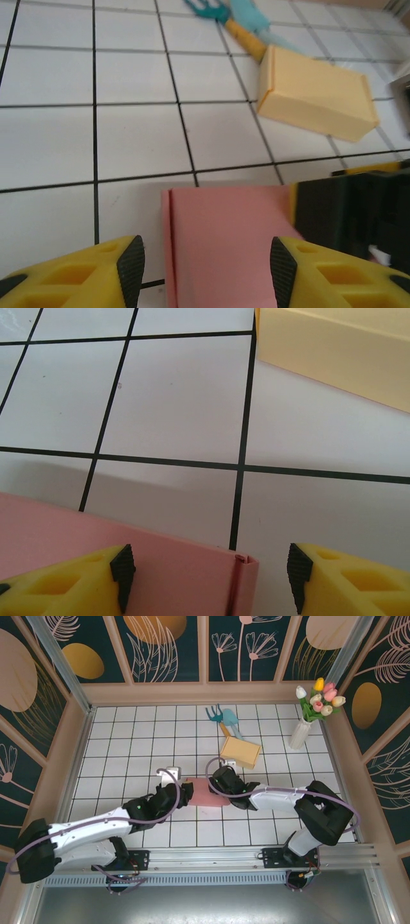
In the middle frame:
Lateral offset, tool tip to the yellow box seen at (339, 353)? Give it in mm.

68 right

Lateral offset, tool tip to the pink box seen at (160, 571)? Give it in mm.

19 left

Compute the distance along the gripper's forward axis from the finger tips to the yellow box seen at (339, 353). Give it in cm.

7.6

